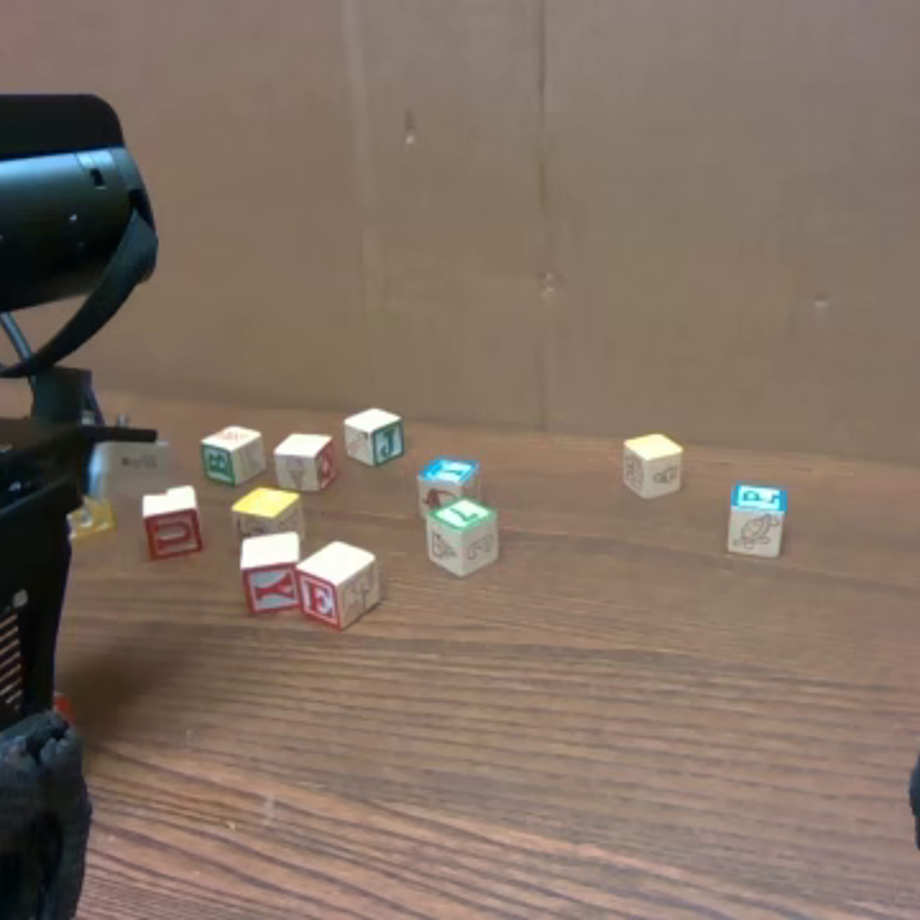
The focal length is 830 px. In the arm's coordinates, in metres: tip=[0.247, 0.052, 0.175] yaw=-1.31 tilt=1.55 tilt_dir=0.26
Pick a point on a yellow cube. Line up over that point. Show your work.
Yellow cube: pixel (267, 512)
Spot straight below the gripper: below the image
Gap right in the image ≈ -0.150 m
Gap up in the image ≈ 0.345 m
Image right, in the arm's axes = (cos(yaw), sin(yaw)) = (cos(-1.31), sin(-1.31)) = (0.258, -0.966)
Image up, in the arm's axes = (-sin(yaw), cos(yaw)) = (0.966, 0.258)
Move = gap right × image right + gap up × image up = -0.150 × (0.258, -0.966) + 0.345 × (0.966, 0.258) = (0.295, 0.234) m
Goal = tip + move = (0.247, 0.052) + (0.295, 0.234) = (0.542, 0.286) m
Length of the move = √(0.295² + 0.234²) = 0.377 m
Already lined up (within 0.02 m)? 0.377 ≥ 0.02, so no
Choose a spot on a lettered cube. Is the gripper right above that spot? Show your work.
Lettered cube: pixel (341, 589)
Spot straight below the gripper: below the image
Gap right in the image ≈ -0.093 m
Gap up in the image ≈ 0.275 m
Image right, in the arm's axes = (cos(yaw), sin(yaw)) = (cos(-1.31), sin(-1.31)) = (0.258, -0.966)
Image up, in the arm's axes = (-sin(yaw), cos(yaw)) = (0.966, 0.258)
Move = gap right × image right + gap up × image up = -0.093 × (0.258, -0.966) + 0.275 × (0.966, 0.258) = (0.242, 0.161) m
Goal = tip + move = (0.247, 0.052) + (0.242, 0.161) = (0.489, 0.213) m
Length of the move = √(0.242² + 0.161²) = 0.291 m
Lined up (within 0.02 m)? 0.291 ≥ 0.02, so no
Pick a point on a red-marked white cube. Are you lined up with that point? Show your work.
Red-marked white cube: pixel (164, 509)
Spot straight below the gripper: below the image
Gap right in the image ≈ -0.213 m
Gap up in the image ≈ 0.352 m
Image right, in the arm's axes = (cos(yaw), sin(yaw)) = (cos(-1.31), sin(-1.31)) = (0.258, -0.966)
Image up, in the arm's axes = (-sin(yaw), cos(yaw)) = (0.966, 0.258)
Move = gap right × image right + gap up × image up = -0.213 × (0.258, -0.966) + 0.352 × (0.966, 0.258) = (0.285, 0.297) m
Goal = tip + move = (0.247, 0.052) + (0.285, 0.297) = (0.532, 0.349) m
Length of the move = √(0.285² + 0.297²) = 0.412 m
Lined up (within 0.02 m)? 0.412 ≥ 0.02, so no
